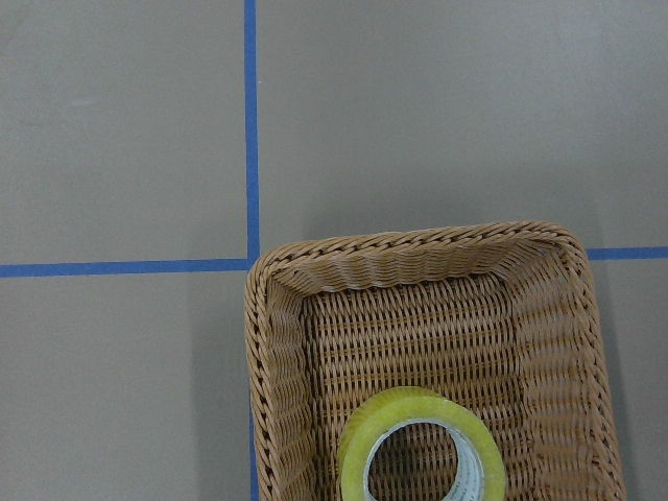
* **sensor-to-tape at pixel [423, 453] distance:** 0.399 m
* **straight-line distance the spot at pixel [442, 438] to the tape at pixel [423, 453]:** 0.019 m
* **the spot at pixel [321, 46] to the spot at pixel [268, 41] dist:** 0.048 m
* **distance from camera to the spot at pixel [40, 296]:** 0.404 m
